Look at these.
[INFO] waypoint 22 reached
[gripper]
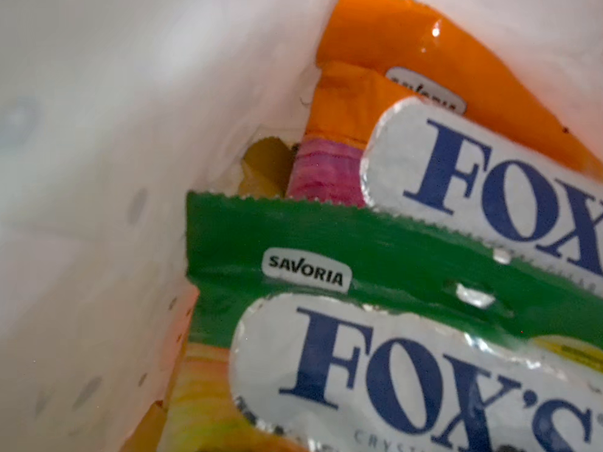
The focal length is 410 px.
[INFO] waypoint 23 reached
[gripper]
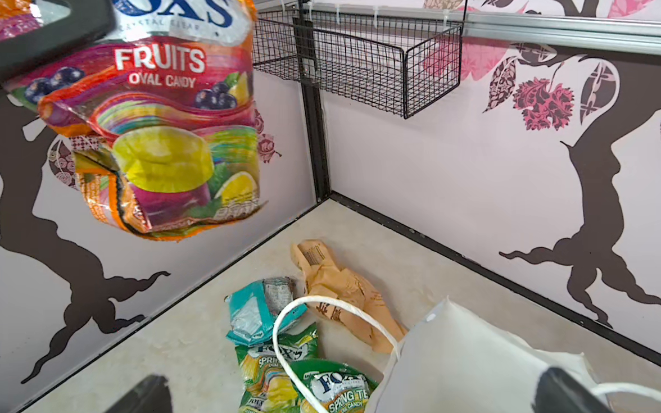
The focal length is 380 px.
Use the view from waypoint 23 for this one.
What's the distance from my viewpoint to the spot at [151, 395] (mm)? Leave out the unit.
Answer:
93
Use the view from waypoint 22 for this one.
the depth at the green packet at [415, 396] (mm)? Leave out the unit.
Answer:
87
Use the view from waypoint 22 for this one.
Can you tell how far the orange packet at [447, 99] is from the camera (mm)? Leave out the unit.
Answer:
105
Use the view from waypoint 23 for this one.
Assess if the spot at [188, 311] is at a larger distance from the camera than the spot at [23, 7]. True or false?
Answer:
True
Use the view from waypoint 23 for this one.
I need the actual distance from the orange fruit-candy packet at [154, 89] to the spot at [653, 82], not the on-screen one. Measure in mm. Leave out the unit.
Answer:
554
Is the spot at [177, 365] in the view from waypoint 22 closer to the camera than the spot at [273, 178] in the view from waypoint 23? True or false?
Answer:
True
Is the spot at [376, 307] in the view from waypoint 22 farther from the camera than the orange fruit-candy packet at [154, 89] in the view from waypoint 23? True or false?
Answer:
False
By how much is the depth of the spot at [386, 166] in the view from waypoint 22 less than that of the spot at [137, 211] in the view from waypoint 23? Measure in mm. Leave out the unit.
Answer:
79
